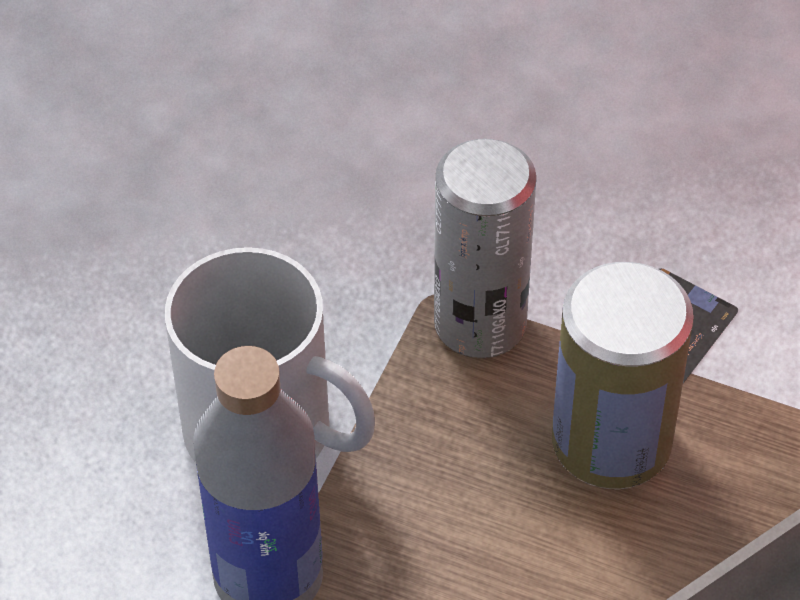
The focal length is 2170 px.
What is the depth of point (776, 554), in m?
1.102
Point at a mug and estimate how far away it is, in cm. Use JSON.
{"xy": [264, 318], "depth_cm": 118.4}
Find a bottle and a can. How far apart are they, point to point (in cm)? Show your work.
Bottle: pixel (258, 484), depth ≈ 102.3 cm
Can: pixel (483, 246), depth ≈ 114.1 cm
Offset across the image ≈ 16.0 cm
Depth offset = 114.1 - 102.3 = 11.8 cm
Straight-line distance = √(offset across the image² + depth offset²) = √(16.0² + 11.8²) = 19.9 cm
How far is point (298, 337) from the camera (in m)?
1.183
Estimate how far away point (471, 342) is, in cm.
121.0
